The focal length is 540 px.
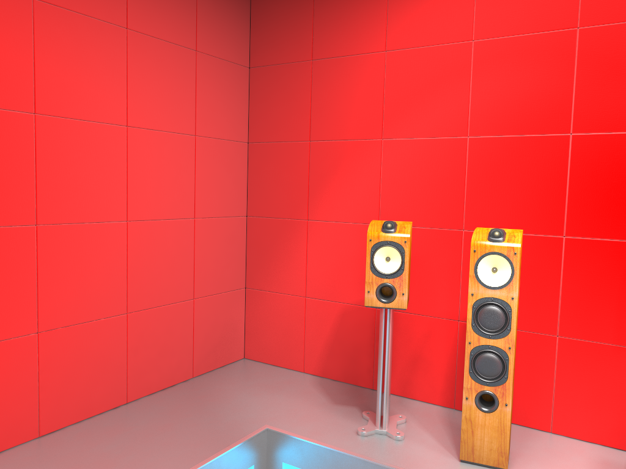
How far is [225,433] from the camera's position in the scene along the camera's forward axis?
2645 millimetres

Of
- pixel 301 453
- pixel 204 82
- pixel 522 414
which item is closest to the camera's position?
pixel 301 453

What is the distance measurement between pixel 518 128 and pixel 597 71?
0.43m

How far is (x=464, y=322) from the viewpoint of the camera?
9.69 ft

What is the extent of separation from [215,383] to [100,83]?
183cm

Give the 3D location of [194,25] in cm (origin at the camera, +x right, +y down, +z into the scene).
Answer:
(-70, -123, 319)

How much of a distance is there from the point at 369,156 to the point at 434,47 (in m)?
0.70

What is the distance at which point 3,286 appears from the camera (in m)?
2.36

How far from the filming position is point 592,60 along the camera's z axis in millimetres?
2555

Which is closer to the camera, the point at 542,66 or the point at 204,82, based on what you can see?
the point at 542,66

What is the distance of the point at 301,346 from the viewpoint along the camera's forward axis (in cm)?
354

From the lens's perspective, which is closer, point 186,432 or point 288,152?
point 186,432

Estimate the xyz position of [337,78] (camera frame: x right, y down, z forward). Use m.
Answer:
(0.15, -0.95, 3.29)

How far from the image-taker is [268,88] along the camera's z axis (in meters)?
3.57

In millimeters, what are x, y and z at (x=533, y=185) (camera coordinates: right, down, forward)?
(1111, -247, 2725)

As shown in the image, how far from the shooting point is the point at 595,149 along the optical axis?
257 centimetres

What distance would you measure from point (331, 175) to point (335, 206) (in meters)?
0.19

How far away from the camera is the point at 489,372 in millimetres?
2340

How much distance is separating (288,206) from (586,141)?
177 cm

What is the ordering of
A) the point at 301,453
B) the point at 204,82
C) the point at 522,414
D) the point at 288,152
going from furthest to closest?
the point at 288,152
the point at 204,82
the point at 522,414
the point at 301,453

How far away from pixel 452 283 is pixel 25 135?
7.31 ft

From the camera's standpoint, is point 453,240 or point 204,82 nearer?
point 453,240

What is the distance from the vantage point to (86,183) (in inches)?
105
